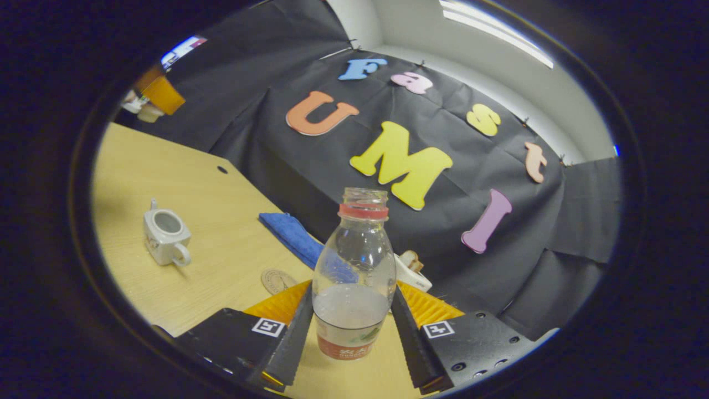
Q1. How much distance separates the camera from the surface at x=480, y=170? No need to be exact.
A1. roughly 26 in

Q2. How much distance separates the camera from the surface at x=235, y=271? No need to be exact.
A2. roughly 10 in

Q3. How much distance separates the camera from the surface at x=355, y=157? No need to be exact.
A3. roughly 29 in

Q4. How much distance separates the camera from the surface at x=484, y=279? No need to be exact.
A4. roughly 22 in

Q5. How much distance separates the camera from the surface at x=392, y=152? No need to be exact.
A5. roughly 28 in

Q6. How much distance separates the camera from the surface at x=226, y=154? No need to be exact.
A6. roughly 33 in

